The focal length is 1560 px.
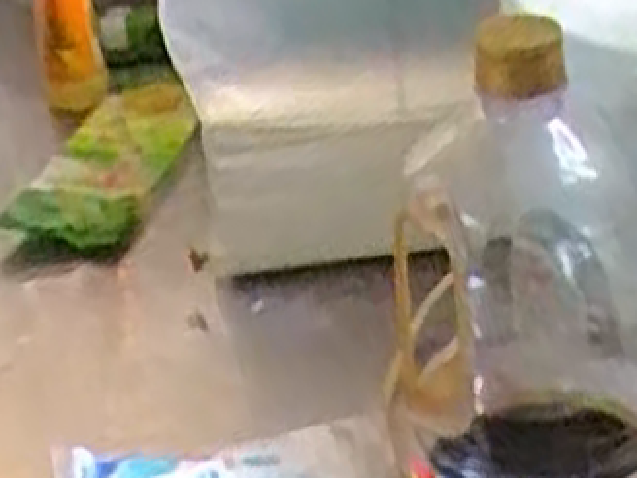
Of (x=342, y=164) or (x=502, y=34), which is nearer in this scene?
(x=502, y=34)

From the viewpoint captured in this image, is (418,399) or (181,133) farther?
(181,133)

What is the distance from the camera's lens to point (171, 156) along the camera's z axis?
3.837 feet

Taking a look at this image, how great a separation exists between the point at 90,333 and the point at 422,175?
42.2 centimetres

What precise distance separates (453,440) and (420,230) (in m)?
0.09

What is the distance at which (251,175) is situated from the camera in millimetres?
952

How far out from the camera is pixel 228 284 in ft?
3.29

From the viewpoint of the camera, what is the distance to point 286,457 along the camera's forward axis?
0.81m

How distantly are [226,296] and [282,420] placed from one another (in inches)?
4.36

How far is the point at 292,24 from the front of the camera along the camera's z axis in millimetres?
922

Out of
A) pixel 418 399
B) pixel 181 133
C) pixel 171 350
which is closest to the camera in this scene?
pixel 418 399

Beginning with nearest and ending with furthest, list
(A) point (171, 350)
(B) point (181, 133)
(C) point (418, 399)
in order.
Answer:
(C) point (418, 399), (A) point (171, 350), (B) point (181, 133)

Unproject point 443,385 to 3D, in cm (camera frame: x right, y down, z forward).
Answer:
(5.2, 6.1, 64.9)

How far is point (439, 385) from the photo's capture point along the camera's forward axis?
2.125 feet

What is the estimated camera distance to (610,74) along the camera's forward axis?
62.5 cm

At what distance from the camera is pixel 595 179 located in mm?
615

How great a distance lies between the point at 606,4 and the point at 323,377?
29.1cm

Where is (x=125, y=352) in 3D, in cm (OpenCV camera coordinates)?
(-11.8, 6.9, 95.4)

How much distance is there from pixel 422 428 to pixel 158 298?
352 mm

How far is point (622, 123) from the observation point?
24.30 inches

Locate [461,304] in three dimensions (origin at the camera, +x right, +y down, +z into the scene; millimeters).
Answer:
(55, 25, 599)

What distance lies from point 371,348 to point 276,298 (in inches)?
3.38

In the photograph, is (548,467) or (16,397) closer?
(548,467)
